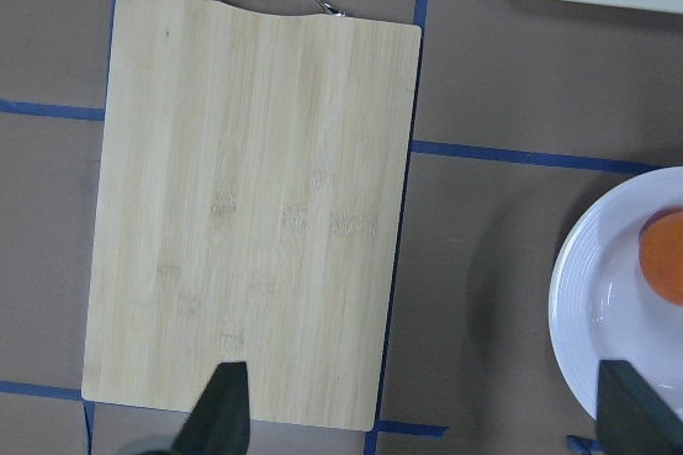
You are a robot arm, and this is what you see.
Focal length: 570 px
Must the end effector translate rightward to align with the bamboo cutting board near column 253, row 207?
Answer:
No.
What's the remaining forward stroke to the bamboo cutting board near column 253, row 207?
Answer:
301 mm.
